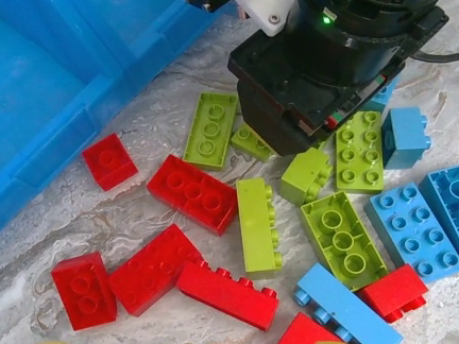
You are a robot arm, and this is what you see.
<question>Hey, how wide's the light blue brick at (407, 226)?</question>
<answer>about 37 mm</answer>
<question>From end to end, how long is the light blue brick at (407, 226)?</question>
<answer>about 62 mm</answer>
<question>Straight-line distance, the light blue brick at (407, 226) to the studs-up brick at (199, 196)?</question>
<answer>about 138 mm</answer>
